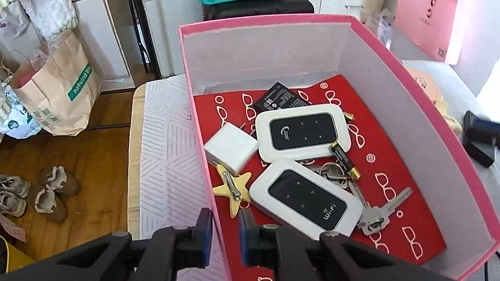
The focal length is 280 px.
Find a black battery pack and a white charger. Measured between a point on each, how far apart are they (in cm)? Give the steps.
Black battery pack: pixel (280, 98), depth ≈ 31.5 cm
White charger: pixel (232, 146), depth ≈ 26.7 cm
Gap across the image ≈ 8.2 cm
Depth gap = 31.5 - 26.7 = 4.8 cm
Distance = sqrt(gap across the image^2 + depth gap^2) = sqrt(8.2^2 + 4.8^2) = 9.5 cm
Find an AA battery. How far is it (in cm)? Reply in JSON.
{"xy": [346, 161], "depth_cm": 25.1}
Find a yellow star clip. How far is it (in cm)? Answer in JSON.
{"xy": [232, 189], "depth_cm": 24.7}
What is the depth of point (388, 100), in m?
0.255
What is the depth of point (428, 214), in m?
0.209
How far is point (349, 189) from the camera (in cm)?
24.5
